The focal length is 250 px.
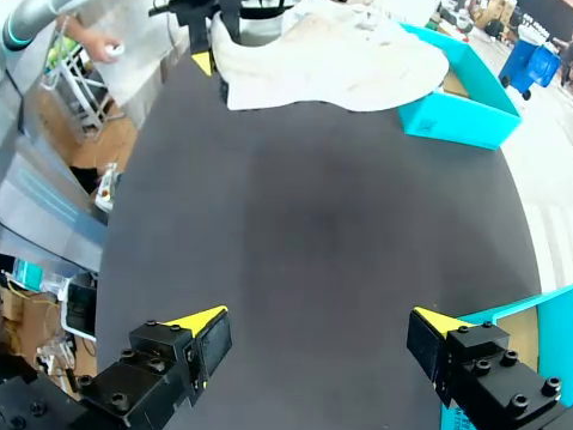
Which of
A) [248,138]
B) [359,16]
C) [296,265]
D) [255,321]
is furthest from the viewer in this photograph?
[248,138]

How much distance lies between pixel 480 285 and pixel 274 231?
411 mm

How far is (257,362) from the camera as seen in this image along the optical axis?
342 mm

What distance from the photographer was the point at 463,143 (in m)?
0.502

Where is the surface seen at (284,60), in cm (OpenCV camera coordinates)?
(-0.7, -16.0, 22.8)

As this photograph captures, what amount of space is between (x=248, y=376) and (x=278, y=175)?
35.5cm

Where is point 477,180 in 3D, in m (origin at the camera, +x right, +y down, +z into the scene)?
(0.444, -0.086, 0.463)

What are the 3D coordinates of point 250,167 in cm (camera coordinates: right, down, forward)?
(-7.0, -9.2, 48.0)

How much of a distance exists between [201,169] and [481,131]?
646 millimetres

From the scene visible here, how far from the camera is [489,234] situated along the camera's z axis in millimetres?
410

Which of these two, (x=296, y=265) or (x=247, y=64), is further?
(x=296, y=265)

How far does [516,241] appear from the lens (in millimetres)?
399

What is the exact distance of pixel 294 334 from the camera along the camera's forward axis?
35.8cm

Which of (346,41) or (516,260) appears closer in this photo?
(346,41)

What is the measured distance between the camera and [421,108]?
429mm

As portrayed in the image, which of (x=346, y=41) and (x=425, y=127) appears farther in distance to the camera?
(x=425, y=127)

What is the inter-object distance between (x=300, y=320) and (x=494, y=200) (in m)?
0.510

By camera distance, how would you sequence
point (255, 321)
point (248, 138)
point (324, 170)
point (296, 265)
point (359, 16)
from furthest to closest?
point (248, 138) > point (324, 170) > point (296, 265) > point (255, 321) > point (359, 16)

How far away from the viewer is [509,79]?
1781mm

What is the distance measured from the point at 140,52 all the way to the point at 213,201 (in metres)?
0.735

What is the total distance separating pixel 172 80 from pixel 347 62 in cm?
61.3

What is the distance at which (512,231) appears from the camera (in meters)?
0.409

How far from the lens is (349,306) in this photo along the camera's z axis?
0.373 m
